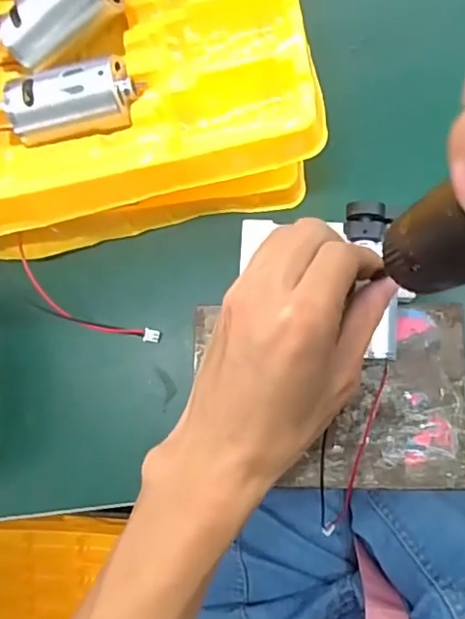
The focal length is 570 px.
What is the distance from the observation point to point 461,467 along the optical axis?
0.292m

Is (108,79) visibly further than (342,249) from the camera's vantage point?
Yes

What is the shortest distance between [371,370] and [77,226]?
0.184 metres

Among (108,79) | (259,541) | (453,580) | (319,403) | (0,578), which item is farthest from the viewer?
(0,578)

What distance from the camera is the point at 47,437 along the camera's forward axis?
14.87 inches

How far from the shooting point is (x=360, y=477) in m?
0.299

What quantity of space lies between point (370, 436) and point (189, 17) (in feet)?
0.788

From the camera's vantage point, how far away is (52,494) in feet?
1.249

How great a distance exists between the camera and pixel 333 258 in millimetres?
228

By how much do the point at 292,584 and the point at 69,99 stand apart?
14.24 inches

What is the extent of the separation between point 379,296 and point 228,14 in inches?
6.65

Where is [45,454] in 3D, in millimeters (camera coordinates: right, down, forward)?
(-118, 92, 377)

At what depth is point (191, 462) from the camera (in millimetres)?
245

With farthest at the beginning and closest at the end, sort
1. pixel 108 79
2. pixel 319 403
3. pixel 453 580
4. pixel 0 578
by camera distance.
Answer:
pixel 0 578, pixel 453 580, pixel 108 79, pixel 319 403

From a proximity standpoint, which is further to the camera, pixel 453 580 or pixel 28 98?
pixel 453 580

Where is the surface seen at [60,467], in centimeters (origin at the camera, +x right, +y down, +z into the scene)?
(-11.0, 10.2, 38.3)

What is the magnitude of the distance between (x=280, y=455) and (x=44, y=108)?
202 millimetres

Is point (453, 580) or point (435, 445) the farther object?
point (453, 580)

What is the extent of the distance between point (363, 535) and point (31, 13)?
0.402 meters

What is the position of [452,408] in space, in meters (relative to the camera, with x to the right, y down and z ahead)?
(0.117, 0.053, 0.297)

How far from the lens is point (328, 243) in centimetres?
23.6

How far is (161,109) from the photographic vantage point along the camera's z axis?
0.289 m

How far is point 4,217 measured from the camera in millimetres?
313
